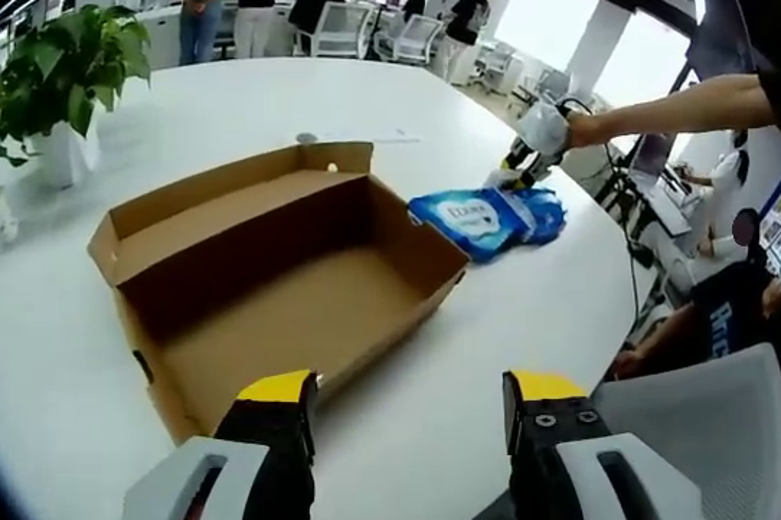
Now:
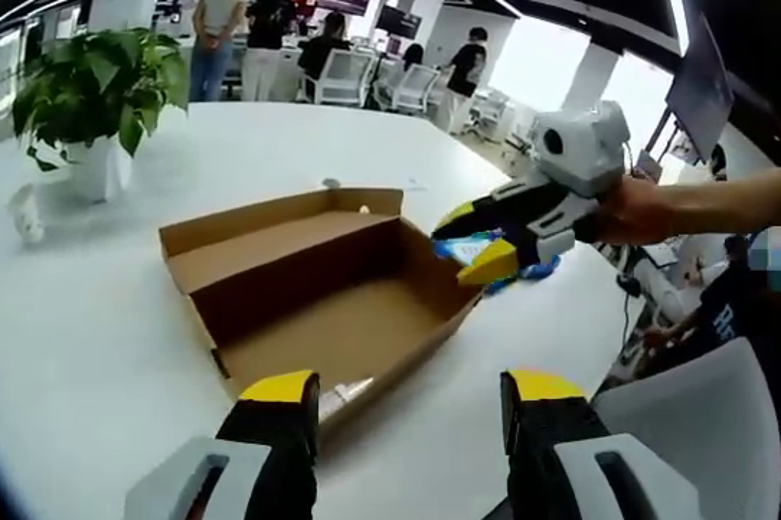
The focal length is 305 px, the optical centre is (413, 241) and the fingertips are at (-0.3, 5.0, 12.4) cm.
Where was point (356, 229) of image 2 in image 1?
[318, 190]
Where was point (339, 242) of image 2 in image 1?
[299, 206]
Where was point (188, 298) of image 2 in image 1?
[116, 291]
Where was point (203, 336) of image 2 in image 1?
[131, 333]
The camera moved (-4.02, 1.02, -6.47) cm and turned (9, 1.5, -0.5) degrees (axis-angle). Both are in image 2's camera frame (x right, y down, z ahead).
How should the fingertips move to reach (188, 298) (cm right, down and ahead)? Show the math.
In image 1: (116, 291)
Lens distortion: too large to triangulate
Estimated depth ≈ 20.5 cm
Right of the camera ≈ -19.2 cm
Down from the camera ≈ 4.9 cm
Offset = (right, down, depth) − fingertips = (-19.2, 4.9, 20.5) − (-0.3, 5.0, 12.4) = (-18.9, -0.1, 8.1) cm
If I closed now, would that point be between the fingertips? no
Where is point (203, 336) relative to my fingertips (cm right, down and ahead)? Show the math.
In image 1: (131, 333)
Lens distortion: too large to triangulate
Estimated depth ≈ 19.3 cm
Right of the camera ≈ -16.7 cm
Down from the camera ≈ 7.6 cm
Offset = (right, down, depth) − fingertips = (-16.7, 7.6, 19.3) − (-0.3, 5.0, 12.4) = (-16.4, 2.6, 6.9) cm
If I closed now, would that point be between the fingertips? no
